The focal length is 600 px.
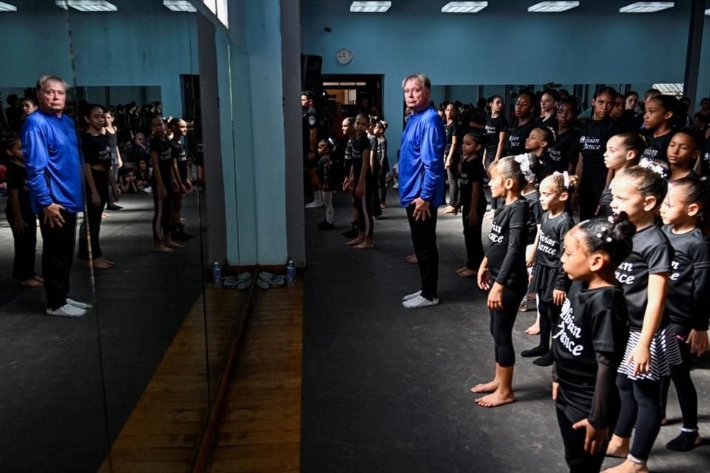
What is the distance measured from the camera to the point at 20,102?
1.07 metres

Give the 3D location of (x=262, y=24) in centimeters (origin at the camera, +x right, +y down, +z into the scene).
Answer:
(-79, -183, 518)

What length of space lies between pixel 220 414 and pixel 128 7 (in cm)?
215

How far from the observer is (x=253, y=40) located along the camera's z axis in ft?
17.1

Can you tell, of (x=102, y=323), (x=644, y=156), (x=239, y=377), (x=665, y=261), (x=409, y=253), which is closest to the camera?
(x=102, y=323)

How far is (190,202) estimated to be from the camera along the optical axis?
270 centimetres

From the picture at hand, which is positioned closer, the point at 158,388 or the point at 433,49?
the point at 158,388

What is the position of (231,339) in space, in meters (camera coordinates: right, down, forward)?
(-0.80, 0.67, 3.94)

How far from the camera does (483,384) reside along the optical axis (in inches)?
136

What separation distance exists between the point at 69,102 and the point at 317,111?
813 cm

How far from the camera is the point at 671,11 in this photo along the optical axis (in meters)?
12.9

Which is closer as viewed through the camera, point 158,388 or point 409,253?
point 158,388

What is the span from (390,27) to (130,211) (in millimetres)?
11532

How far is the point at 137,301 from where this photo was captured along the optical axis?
6.14 feet

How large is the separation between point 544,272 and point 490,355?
649mm

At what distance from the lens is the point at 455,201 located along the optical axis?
9.03 m

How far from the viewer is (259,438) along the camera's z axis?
294 cm

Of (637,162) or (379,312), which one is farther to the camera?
(379,312)

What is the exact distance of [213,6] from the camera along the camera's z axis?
3303 mm

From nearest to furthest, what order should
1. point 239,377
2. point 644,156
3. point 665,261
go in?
1. point 665,261
2. point 239,377
3. point 644,156

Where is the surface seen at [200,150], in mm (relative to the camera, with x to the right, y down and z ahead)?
(-778, -433, 3025)

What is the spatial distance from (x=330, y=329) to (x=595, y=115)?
3.21 metres

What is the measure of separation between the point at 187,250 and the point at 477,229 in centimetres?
355
